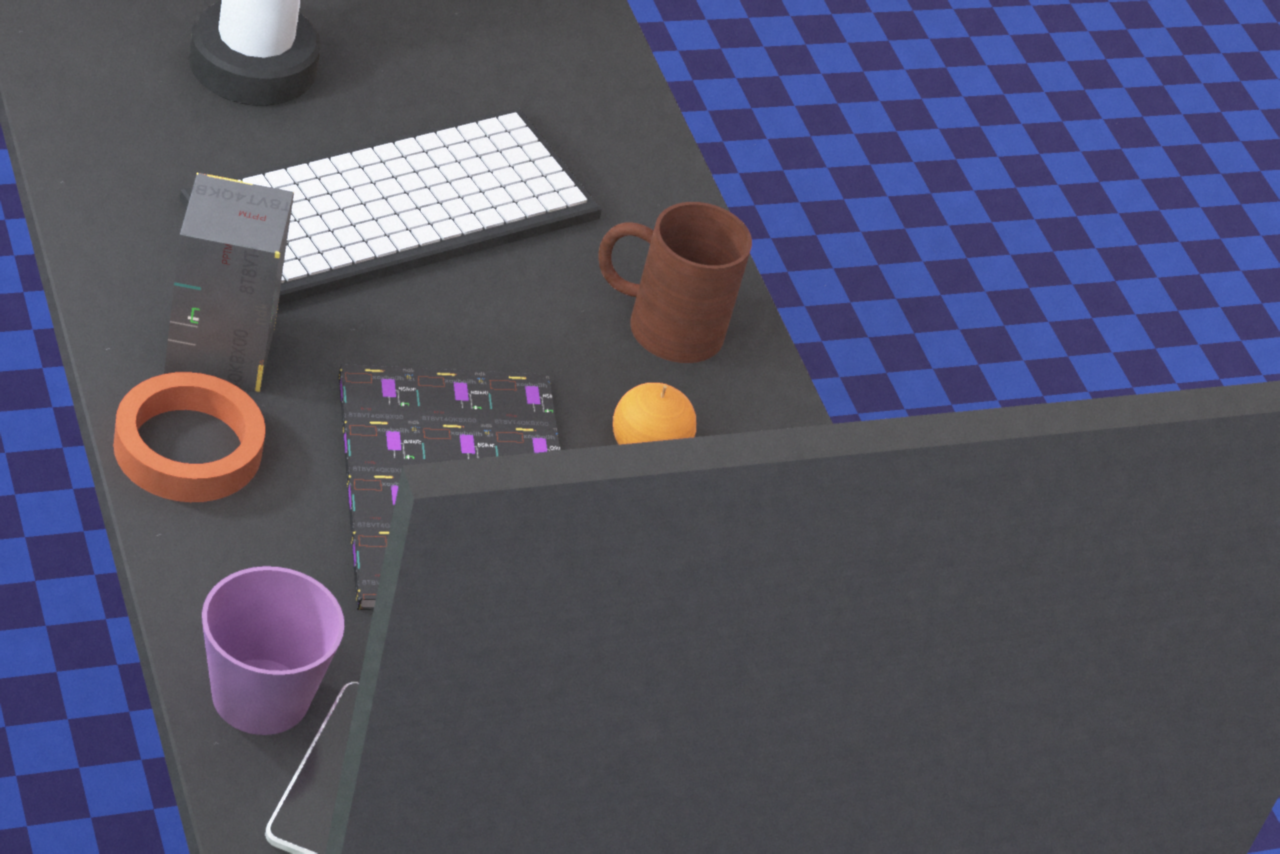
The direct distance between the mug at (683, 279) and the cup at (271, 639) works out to 0.44m.
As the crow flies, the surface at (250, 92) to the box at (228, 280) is 0.33m.
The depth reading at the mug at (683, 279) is 2.17m.
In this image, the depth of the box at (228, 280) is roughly 2.05m.
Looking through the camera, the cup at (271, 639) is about 1.93m away.
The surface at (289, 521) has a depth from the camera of 2.04m.
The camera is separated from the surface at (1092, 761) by 1.61m.
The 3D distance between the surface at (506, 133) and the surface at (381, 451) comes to 0.37m.
